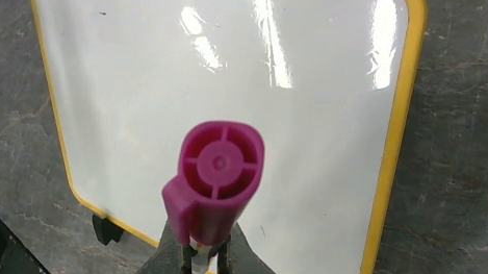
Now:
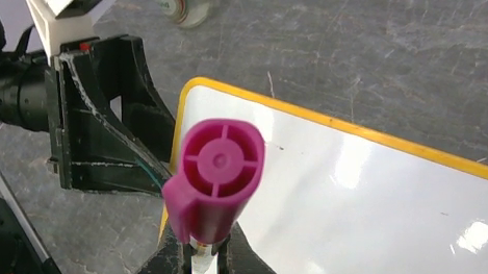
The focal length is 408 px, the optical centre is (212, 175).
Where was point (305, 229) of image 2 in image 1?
[138, 95]
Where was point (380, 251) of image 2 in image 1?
[191, 89]
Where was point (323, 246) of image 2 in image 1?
[154, 105]
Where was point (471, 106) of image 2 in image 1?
out of view
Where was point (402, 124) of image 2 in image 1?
out of view
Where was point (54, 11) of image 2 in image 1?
out of view
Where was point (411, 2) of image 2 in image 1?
out of view
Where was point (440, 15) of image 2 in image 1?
out of view
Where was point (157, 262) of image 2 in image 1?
on the gripper
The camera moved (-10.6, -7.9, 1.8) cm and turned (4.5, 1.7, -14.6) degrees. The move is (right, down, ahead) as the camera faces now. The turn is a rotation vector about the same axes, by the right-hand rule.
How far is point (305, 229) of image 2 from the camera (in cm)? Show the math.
Match in image 1: (138, 95)
Lens distortion: small
With the camera's turn undone = (138, 95) rotated by (-4.5, -1.7, 14.6) degrees = (145, 110)
Disparity in x = 145 − 305 = -160 px
Pixels from centre = 145 − 212 = -67 px
Depth = (focal length × move right − pixels from centre × move ahead) ÷ disparity = (408 × (-10.6) − (-67) × 1.8) ÷ (-160) = (-4324.8 − (-120.6)) ÷ (-160) = -4204.2 ÷ (-160) = 26.3 cm
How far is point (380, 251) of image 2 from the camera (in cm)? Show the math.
Match in image 1: (191, 89)
Lens distortion: small
With the camera's turn undone = (191, 89) rotated by (-4.5, -1.7, 14.6) degrees = (197, 118)
Disparity in x = 197 − 380 = -183 px
Pixels from centre = 197 − 212 = -15 px
Depth = (focal length × move right − pixels from centre × move ahead) ÷ disparity = (408 × (-10.6) − (-15) × 1.8) ÷ (-183) = (-4324.8 − (-27)) ÷ (-183) = -4297.8 ÷ (-183) = 23.5 cm
